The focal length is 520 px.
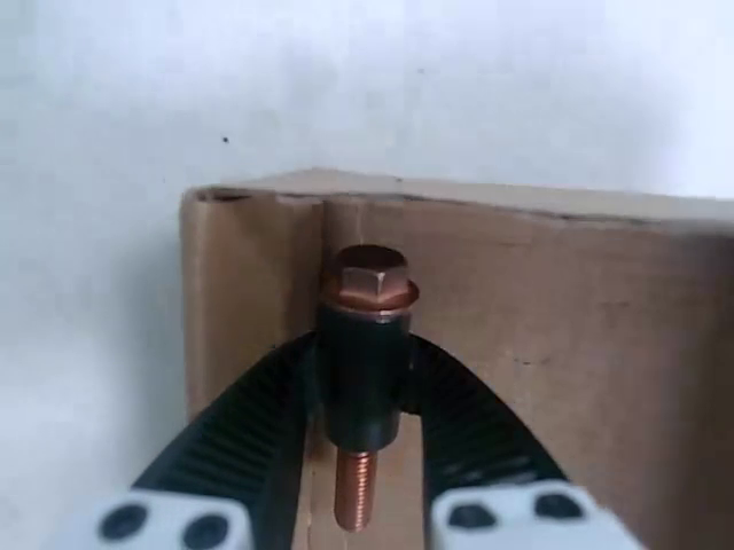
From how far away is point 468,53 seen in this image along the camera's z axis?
0.461ft

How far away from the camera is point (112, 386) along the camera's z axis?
138 mm

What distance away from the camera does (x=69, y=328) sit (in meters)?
0.132

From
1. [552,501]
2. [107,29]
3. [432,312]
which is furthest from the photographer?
[432,312]

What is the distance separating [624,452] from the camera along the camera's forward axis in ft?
0.577

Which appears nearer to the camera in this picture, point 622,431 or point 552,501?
point 552,501

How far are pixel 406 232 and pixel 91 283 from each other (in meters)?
0.084

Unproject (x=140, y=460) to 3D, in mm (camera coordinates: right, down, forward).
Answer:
(-67, 52, 146)

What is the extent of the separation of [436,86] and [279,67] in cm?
4.2

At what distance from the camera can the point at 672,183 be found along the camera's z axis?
0.162m

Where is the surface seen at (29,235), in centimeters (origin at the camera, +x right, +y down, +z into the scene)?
(-8.4, -1.0, 12.6)

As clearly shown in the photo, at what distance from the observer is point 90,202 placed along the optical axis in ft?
0.418

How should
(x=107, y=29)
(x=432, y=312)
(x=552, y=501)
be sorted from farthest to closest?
1. (x=432, y=312)
2. (x=107, y=29)
3. (x=552, y=501)

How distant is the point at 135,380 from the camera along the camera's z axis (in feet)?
0.459

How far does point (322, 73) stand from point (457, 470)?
101 millimetres

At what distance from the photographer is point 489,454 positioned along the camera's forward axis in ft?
0.293

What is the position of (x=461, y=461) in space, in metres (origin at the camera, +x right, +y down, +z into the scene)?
(0.014, 0.031, 0.087)

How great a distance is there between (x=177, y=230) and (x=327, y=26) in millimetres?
65

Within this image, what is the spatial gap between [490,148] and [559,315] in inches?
2.20

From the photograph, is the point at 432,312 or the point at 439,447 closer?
the point at 439,447

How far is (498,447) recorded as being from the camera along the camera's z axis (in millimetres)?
91

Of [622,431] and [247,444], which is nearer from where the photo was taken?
[247,444]

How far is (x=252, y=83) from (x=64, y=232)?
59 mm
